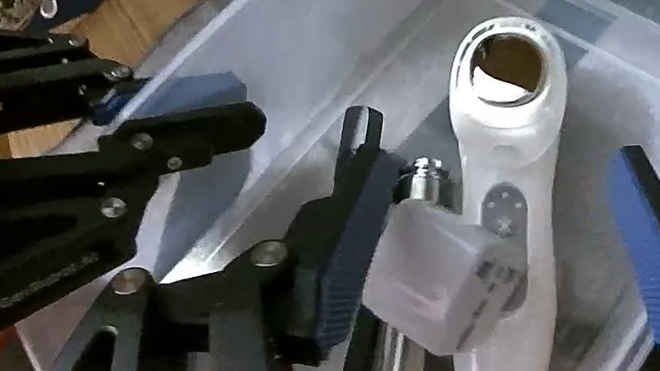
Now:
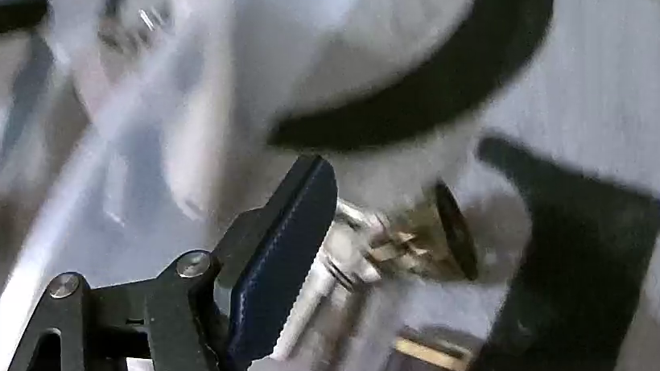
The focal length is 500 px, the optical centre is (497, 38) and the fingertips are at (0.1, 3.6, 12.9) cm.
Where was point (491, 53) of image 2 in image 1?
out of view
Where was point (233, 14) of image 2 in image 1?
[551, 196]
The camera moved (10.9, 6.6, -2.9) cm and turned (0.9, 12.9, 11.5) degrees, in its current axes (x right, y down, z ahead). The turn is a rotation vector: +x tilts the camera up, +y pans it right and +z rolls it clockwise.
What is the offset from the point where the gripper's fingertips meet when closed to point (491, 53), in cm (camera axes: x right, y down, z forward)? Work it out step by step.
In image 1: out of view, so can't triangulate
Depth ≈ 20.7 cm
Right of the camera = (x - centre x) · depth / focal length = (491 - 497) · 20.7 / 500 = -0.2 cm
Down from the camera = (y - centre y) · depth / focal length = (53 - 38) · 20.7 / 500 = 0.6 cm
From the fingertips = (right, down, depth) - fingertips = (-0.2, 0.6, 20.7) - (0.1, 3.6, 12.9) = (-0.3, -3.0, 7.8) cm
Between the fingers? no
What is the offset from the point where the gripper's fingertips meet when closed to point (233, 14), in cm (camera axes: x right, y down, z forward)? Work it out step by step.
In image 1: (551, 196)
Lens distortion: too large to triangulate
Depth ≈ 19.5 cm
Right of the camera ≈ -11.5 cm
Down from the camera ≈ -1.1 cm
From the fingertips = (right, down, depth) - fingertips = (-11.5, -1.1, 19.5) - (0.1, 3.6, 12.9) = (-11.6, -4.7, 6.6) cm
Between the fingers? no
